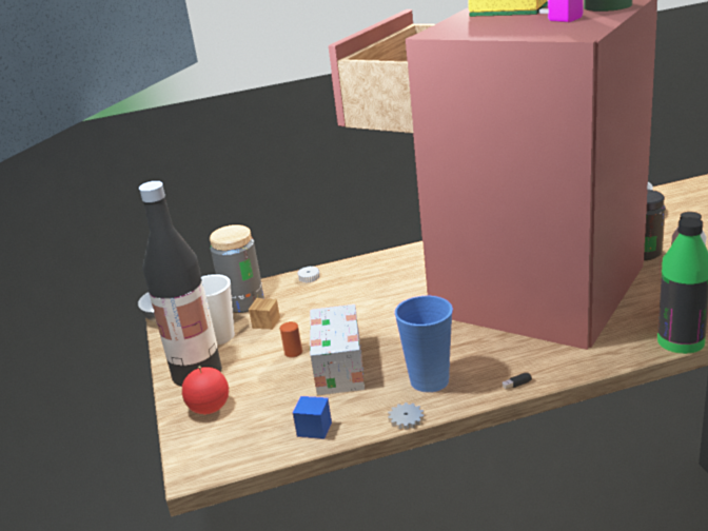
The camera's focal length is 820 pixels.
Let me know the depth of the cup at (x=426, y=340).
(a) 738mm
(b) 1061mm
(b) 1061mm
How far back from the lens is the gear at (x=406, y=416)?
(a) 496mm
(b) 1058mm
(b) 1058mm
The sponge at (x=505, y=7) nearer to the lens than the spot at (x=139, y=336)?
(a) Yes
(b) No
(a) Yes
How far are the block at (x=312, y=417) and the gear at (x=406, y=416) from each other?
(a) 122mm
(b) 57mm
(a) 122mm
Give me the direct distance from the sponge at (x=505, y=7) to the cup at (x=426, y=340).
(a) 175mm
(b) 476mm
(c) 289mm
(d) 785mm
(b) 476mm
What's the distance between the spot at (x=510, y=79) and the spot at (x=259, y=342)?
(a) 229mm
(b) 548mm
(c) 354mm
(b) 548mm
Need depth of the block at (x=312, y=417) from the camera.
(a) 1036mm
(b) 1584mm
(c) 2423mm
(d) 677mm
(a) 1036mm
How far back from the lens is the spot at (x=510, y=79)?
(a) 1611mm
(b) 1034mm
(b) 1034mm
